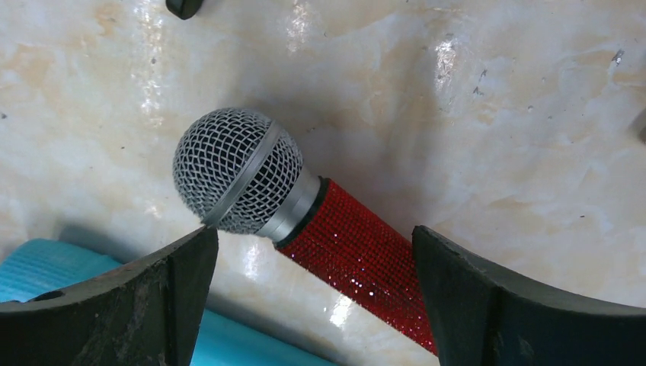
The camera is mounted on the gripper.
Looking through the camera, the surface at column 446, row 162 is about 15.5 centimetres away.
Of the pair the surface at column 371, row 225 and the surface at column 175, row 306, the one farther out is the surface at column 371, row 225.
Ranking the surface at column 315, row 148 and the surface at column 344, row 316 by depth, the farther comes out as the surface at column 344, row 316.
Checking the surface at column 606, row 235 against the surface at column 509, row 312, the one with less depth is the surface at column 509, row 312.
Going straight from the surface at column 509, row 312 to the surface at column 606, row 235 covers 13.9 centimetres.
